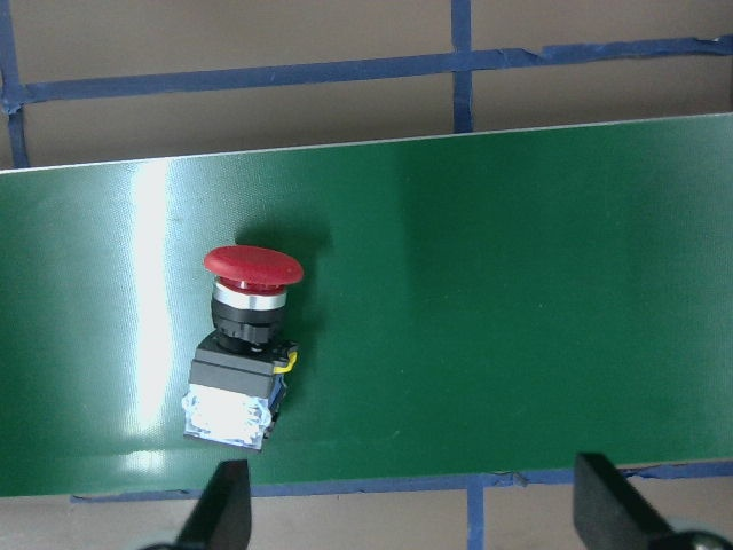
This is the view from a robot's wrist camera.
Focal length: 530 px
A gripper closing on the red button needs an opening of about 1.9 centimeters.
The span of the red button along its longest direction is 3.7 centimeters.
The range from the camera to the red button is 20.3 centimeters.
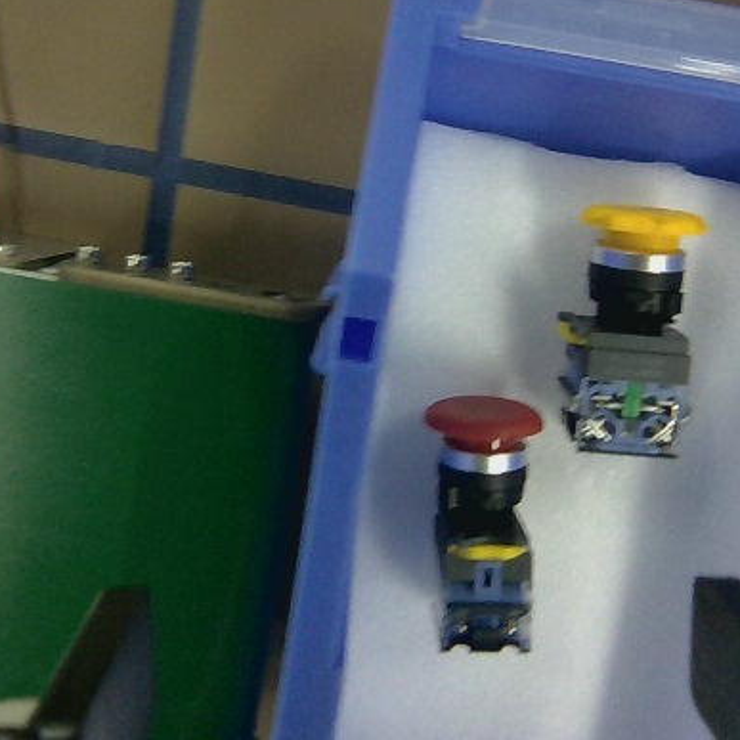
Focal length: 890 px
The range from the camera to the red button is 27.9 centimeters.
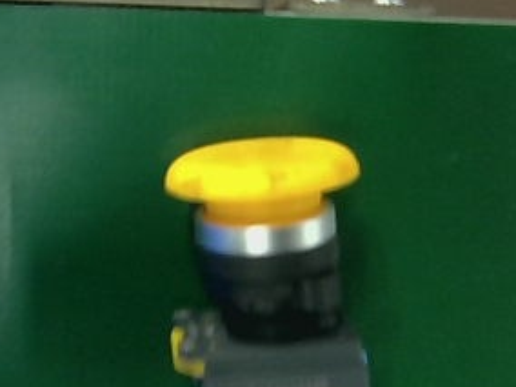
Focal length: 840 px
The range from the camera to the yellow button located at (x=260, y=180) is 17.9 centimeters.
